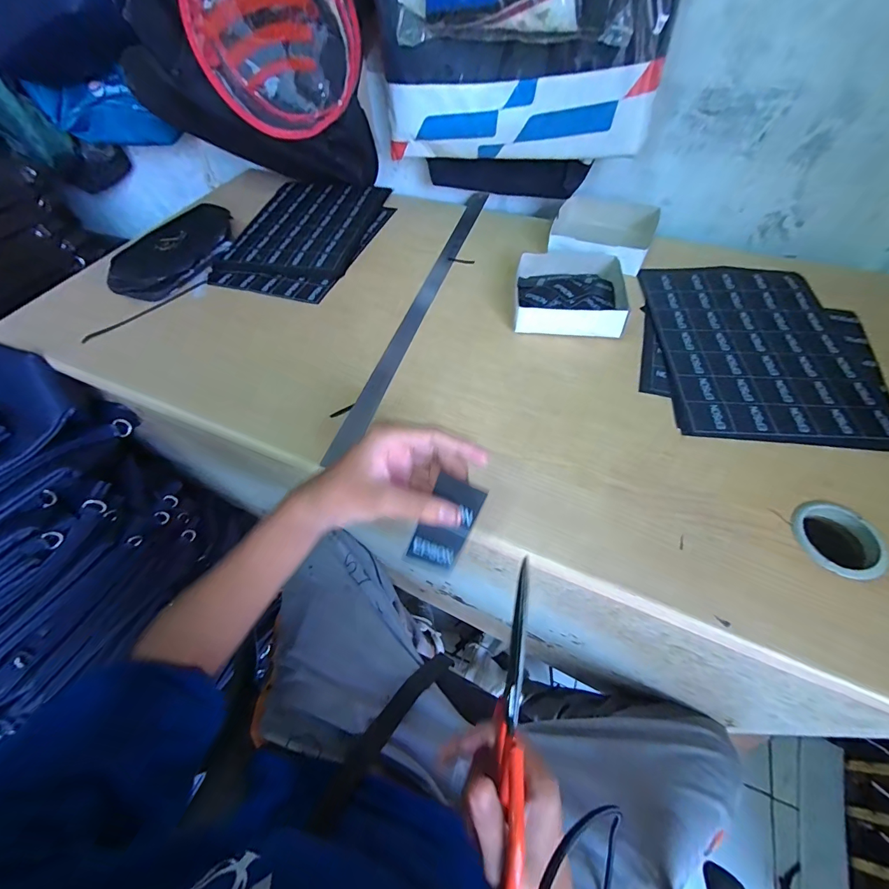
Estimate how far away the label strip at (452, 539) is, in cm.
29.9
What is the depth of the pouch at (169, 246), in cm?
62.9
